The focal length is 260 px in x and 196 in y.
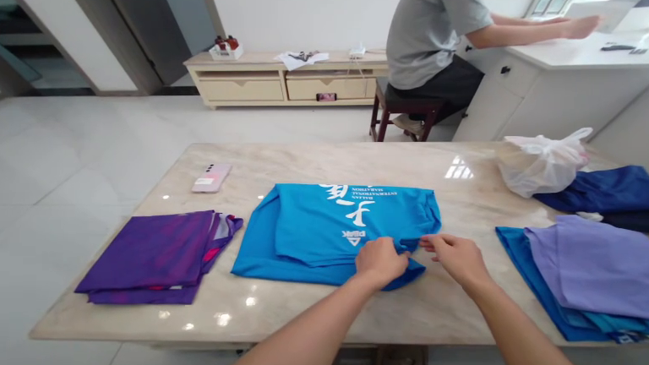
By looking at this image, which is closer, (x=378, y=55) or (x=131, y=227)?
(x=131, y=227)

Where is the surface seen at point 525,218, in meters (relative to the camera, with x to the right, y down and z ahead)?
(0.474, 0.113, 0.612)

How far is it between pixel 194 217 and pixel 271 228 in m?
0.194

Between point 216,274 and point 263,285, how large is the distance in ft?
0.319

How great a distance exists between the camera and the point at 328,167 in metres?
0.766

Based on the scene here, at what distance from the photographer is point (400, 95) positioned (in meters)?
1.329

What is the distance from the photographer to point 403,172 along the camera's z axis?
75.5 cm

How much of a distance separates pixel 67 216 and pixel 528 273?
6.073 feet

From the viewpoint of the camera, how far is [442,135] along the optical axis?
1.374 meters

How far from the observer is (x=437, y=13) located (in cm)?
93.2

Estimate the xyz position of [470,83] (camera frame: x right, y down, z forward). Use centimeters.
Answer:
(65.1, -58.7, 116.6)

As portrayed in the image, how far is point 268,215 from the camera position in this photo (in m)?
0.613

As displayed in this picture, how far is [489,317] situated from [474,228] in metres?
0.308

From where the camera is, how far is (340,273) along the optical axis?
0.504 m

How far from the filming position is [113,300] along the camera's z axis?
0.470m

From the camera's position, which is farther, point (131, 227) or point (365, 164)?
point (365, 164)

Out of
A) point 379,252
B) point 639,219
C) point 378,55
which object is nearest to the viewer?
point 379,252

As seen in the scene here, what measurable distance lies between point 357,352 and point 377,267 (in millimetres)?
1239

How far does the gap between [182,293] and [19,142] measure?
87.38 inches

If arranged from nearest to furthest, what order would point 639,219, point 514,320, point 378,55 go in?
point 514,320 < point 639,219 < point 378,55

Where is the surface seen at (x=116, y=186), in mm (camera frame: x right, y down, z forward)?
(-1188, 31, 1525)

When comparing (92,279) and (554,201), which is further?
(554,201)

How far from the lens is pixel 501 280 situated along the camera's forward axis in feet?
1.573
